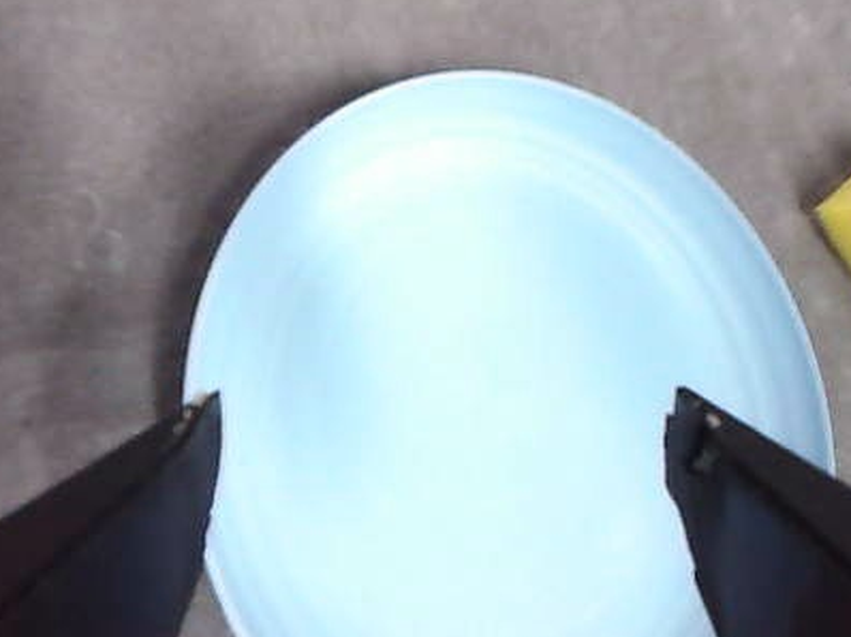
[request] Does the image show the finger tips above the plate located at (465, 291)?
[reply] No.
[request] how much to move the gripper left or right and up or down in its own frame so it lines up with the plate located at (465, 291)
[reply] 0.6 cm right, then 4.8 cm down.
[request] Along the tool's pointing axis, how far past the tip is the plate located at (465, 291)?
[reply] Roughly 15.2 cm.
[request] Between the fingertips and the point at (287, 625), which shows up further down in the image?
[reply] The point at (287, 625).
